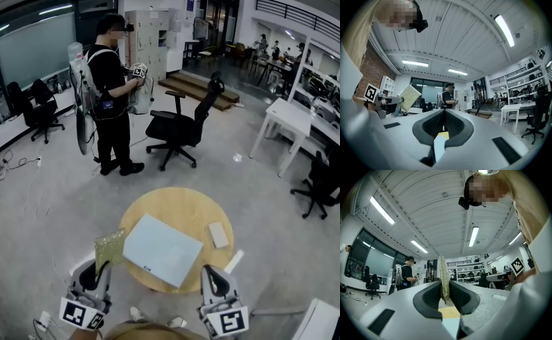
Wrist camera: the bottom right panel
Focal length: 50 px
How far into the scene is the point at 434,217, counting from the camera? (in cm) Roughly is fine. 160 centimetres.
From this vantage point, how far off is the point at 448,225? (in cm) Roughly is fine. 197 centimetres.
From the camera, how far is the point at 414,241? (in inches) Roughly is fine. 83 inches.
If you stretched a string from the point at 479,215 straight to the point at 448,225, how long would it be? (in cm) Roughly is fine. 135 centimetres.
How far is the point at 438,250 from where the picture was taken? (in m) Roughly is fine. 3.92 metres.
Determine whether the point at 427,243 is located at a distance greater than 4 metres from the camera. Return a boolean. False
